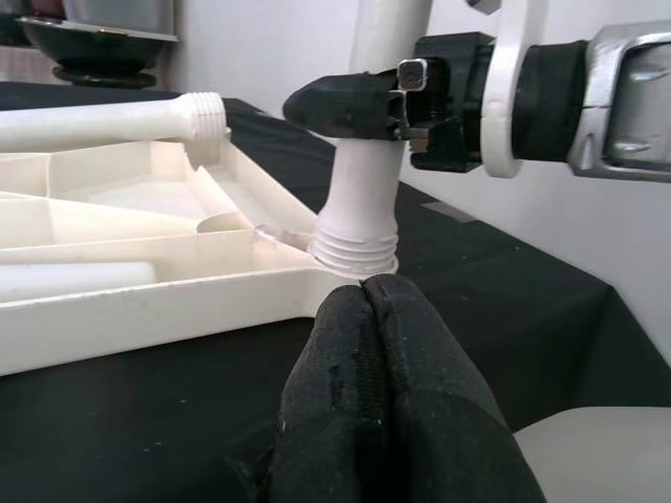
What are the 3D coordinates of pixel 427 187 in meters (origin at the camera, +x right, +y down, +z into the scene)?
(0.119, -0.092, 0.563)

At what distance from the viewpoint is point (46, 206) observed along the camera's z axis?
0.301m

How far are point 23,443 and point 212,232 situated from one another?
0.547ft

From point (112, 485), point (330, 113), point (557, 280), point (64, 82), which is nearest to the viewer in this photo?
point (112, 485)

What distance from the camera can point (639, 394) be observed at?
35.8 cm

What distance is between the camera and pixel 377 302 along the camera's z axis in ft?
0.270

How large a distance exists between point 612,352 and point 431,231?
0.198m

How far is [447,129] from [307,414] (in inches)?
6.62

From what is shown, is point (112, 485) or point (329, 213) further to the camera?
point (329, 213)

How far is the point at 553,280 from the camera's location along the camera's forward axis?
39.1 cm

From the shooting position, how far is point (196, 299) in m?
0.248

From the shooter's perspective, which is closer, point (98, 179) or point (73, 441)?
point (73, 441)

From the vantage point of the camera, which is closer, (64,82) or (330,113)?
(330,113)

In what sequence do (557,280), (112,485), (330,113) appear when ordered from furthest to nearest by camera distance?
1. (557,280)
2. (330,113)
3. (112,485)

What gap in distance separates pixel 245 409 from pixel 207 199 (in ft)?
0.740

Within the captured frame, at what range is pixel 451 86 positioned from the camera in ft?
0.627

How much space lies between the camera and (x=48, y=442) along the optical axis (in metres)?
0.185

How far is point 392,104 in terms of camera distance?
0.201 meters

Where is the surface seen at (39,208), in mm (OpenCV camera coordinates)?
(-208, -35, 299)

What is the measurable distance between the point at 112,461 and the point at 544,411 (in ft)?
1.119

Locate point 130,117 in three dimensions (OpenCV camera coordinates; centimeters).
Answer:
(-21.7, -14.7, 44.8)

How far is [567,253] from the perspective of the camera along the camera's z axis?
42.6cm

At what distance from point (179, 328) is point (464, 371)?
0.708 feet
